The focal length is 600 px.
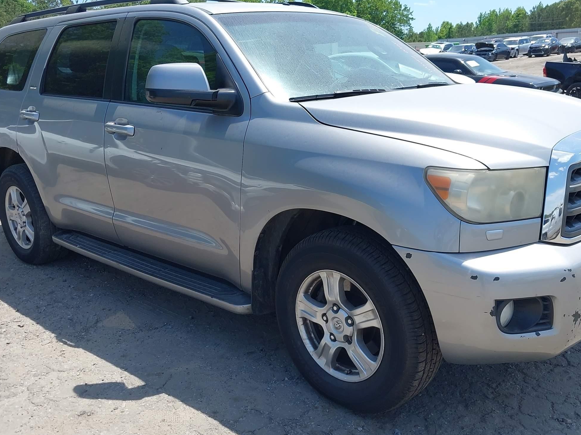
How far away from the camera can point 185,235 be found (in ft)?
11.8

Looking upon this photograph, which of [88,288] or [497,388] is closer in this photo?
[497,388]

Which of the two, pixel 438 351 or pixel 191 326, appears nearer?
pixel 438 351

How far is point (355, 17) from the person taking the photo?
4.48 meters

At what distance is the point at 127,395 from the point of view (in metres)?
3.27

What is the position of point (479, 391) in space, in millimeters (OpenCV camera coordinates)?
(998, 922, 3201)

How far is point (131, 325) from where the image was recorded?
13.5ft

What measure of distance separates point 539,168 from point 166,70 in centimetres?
191

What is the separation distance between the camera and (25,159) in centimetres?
484

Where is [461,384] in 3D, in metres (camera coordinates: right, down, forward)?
(0.92, 0.90, 3.28)

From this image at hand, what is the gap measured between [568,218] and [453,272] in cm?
62

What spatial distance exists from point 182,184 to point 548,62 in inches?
609

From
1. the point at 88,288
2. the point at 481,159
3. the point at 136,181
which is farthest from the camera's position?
the point at 88,288

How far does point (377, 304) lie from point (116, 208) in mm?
2115

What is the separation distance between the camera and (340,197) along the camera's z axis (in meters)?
2.74

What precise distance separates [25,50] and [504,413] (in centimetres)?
453

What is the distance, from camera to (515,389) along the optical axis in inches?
126

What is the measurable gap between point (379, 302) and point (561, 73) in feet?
50.6

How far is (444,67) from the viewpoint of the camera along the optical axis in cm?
1348

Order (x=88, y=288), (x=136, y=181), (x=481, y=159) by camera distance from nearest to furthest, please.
(x=481, y=159) → (x=136, y=181) → (x=88, y=288)

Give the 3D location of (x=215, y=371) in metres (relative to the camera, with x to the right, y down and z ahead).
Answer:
(-0.43, 0.88, 3.49)

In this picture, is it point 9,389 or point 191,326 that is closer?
point 9,389

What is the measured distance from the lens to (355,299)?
3.01 meters
